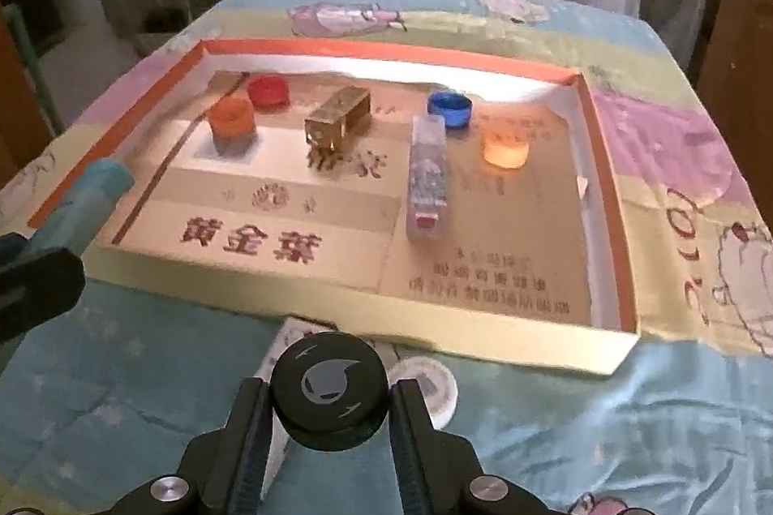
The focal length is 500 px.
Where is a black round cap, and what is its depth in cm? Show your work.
Position in the image: (327, 383)
Endpoints: (315, 334), (344, 449)
Size in pixels = sqrt((344 - 315)^2 + (449 - 334)^2) = 119 px
Real size ≈ 3.0 cm
Depth = focal length * real size / size in pixels = 500 * 3.0 / 119 = 12.6 cm
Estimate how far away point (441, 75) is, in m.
0.343
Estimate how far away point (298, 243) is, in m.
0.253
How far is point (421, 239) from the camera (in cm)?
25.0
